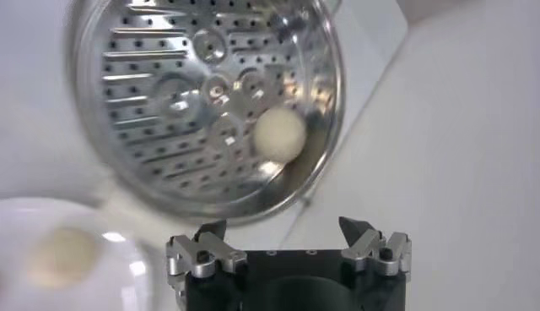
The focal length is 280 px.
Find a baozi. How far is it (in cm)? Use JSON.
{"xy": [278, 136], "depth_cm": 36.9}
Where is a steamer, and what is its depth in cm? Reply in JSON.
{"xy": [127, 51], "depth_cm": 29.0}
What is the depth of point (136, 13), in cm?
28.9
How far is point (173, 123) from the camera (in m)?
0.323
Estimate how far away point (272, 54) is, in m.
0.373
